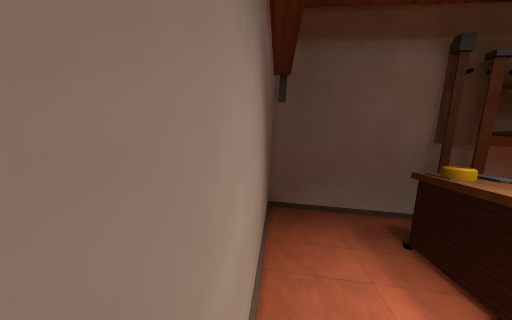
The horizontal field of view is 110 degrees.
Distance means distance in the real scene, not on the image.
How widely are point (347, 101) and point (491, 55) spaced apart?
1.770 m

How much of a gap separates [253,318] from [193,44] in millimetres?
1437

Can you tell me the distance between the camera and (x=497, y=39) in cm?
254.4

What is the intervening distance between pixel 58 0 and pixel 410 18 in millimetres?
4002

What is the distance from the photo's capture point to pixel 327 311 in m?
1.284

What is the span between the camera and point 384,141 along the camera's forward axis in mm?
2876

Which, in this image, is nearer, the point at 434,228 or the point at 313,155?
the point at 434,228

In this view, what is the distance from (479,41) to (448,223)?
2761mm

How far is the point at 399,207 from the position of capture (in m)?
2.966

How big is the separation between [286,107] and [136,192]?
10.002ft

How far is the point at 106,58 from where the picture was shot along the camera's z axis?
0.111m

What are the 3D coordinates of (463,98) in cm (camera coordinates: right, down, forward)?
(301.6, -89.4, 262.6)

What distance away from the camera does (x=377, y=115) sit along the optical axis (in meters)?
2.844

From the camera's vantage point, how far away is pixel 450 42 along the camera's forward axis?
8.579 feet

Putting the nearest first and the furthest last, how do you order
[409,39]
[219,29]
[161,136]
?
[161,136] → [219,29] → [409,39]

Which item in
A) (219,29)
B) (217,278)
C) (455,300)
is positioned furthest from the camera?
(455,300)

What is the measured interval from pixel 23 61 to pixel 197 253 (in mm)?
265

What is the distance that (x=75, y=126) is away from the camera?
0.317ft

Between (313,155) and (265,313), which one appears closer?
(265,313)

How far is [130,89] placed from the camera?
130 millimetres

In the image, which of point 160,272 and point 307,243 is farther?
point 307,243

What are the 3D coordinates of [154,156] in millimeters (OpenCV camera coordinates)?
(-90, -3, 161)

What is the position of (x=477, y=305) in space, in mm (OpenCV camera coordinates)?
(1712, 1125, 1396)
